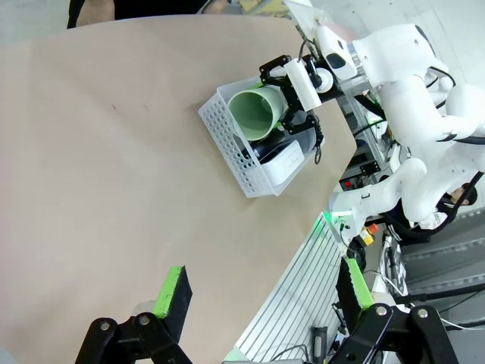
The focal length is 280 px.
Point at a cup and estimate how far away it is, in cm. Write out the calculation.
Position in the image: (256, 109)
Edges: (249, 90), (271, 129)
Apparent size = √((271 - 249)² + (129 - 90)²) = 45 px
Physical size ≈ 8.1 cm
Depth = focal length × physical size / apparent size = 280 × 8.1 / 45 = 50.4 cm
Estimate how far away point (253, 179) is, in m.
0.49
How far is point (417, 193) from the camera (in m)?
0.72
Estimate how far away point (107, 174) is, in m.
0.35
